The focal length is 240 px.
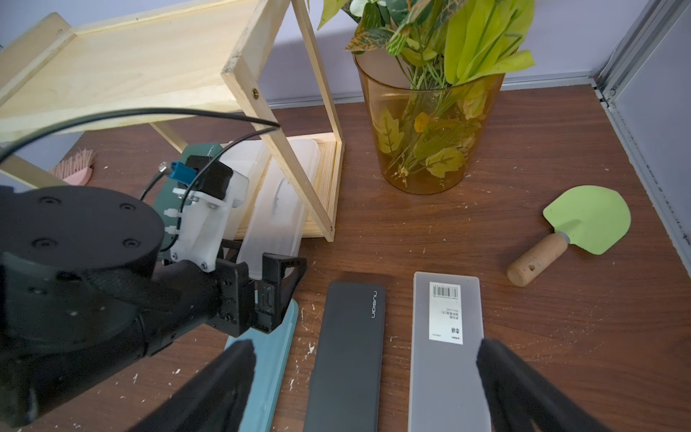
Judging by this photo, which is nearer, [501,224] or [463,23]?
[463,23]

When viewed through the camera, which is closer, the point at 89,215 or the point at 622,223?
the point at 89,215

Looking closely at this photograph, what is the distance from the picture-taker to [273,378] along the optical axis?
0.877 feet

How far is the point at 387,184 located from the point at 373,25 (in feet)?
0.642

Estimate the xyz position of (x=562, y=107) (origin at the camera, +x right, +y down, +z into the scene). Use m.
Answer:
(0.341, -0.166, 0.395)

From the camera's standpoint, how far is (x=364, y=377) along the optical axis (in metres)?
0.244

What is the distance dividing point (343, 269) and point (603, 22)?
0.520 metres

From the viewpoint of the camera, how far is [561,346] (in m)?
0.245

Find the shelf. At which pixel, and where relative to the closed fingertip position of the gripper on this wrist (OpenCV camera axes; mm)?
(246, 86), offset (-73, -132, 67)

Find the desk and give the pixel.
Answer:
(560, 336)

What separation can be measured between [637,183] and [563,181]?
82 mm

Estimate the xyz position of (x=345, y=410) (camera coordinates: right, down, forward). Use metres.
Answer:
(-0.008, 0.175, 0.234)

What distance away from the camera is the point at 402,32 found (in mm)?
194

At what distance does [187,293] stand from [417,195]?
0.298m

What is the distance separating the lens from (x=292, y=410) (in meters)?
0.261

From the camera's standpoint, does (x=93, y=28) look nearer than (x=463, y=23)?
No

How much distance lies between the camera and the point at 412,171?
31.9cm

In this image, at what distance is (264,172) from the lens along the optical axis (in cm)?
42.6

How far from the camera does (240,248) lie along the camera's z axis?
336 mm
